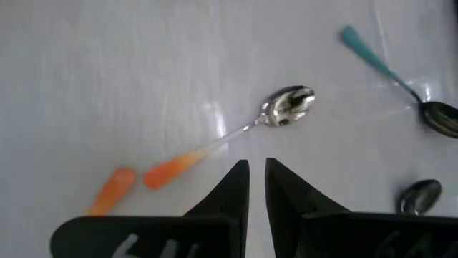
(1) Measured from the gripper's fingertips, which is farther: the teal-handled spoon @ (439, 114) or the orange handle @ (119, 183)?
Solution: teal-handled spoon
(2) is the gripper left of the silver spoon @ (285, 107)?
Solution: Yes
